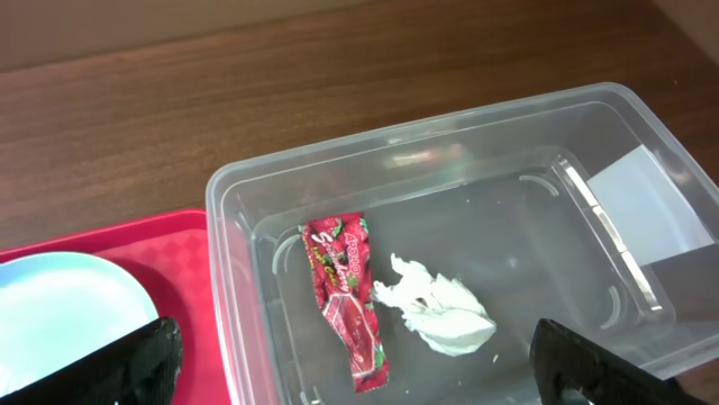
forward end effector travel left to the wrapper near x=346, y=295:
15.4cm
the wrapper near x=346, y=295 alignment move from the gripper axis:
left: 0.8cm; down: 11.1cm
